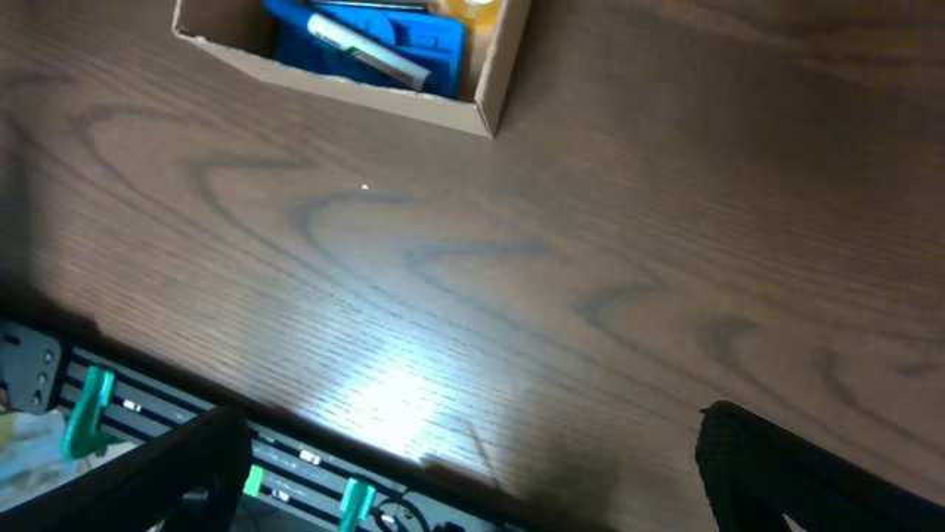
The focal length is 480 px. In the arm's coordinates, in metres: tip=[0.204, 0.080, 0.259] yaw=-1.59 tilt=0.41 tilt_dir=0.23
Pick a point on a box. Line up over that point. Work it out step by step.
Box: at (228, 27)
Where the gripper would land: (508, 297)
Error right in the picture ≈ -0.187 m
Error up in the picture ≈ 0.184 m
Picture right, in the arm's axes = (cos(yaw), sin(yaw)) = (cos(-1.59), sin(-1.59)) = (-0.019, -1.000)
Picture up, in the arm's axes = (-sin(yaw), cos(yaw)) = (1.000, -0.019)
Move = error right · picture right + error up · picture up = -0.187 · (-0.019, -1.000) + 0.184 · (1.000, -0.019) = (0.188, 0.184) m
Target = tip + move = (0.204, 0.080) + (0.188, 0.184) = (0.392, 0.264) m
Length of the move = √(0.188² + 0.184²) = 0.263 m
Already lined up (within 0.02 m)? 0.263 ≥ 0.02, so no
